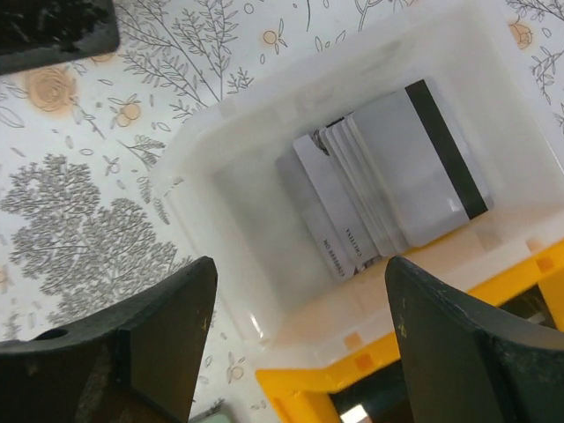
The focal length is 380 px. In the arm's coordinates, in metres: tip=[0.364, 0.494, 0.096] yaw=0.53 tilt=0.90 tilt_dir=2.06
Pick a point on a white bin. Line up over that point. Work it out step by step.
White bin: pixel (445, 43)
Going straight down, the gripper lands at: (296, 248)
Gap right in the image ≈ 0.077 m
Gap up in the image ≈ 0.107 m
Image right, in the arm's axes = (cos(yaw), sin(yaw)) = (cos(0.53), sin(0.53)) = (0.863, 0.506)
Image up, in the arm's axes = (-sin(yaw), cos(yaw)) = (-0.506, 0.863)
Move = gap right × image right + gap up × image up = 0.077 × (0.863, 0.506) + 0.107 × (-0.506, 0.863) = (0.012, 0.131) m
Target = tip + move = (0.364, 0.494) + (0.012, 0.131) = (0.376, 0.625) m
Length of the move = √(0.012² + 0.131²) = 0.132 m
Lined up to begin with (within 0.02 m)? 0.132 ≥ 0.02, so no
